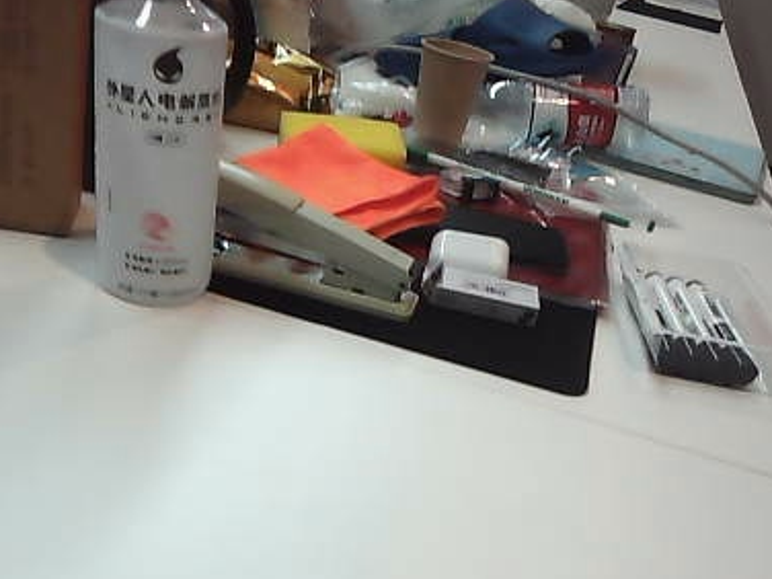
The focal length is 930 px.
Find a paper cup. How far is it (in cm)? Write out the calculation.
Position in the image: (454, 66)
Edge pixels: (416, 90), (476, 96)
Span in pixels = √((476 − 416)² + (96 − 90)²) = 60 px
Real span ≈ 5.9 cm
Depth = focal length × real span ÷ span in pixels = 930 × 5.9 ÷ 60 = 91.5 cm
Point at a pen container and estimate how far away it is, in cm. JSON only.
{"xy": [707, 323], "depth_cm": 63.3}
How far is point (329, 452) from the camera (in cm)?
44.2
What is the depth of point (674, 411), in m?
0.549
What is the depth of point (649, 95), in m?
1.463
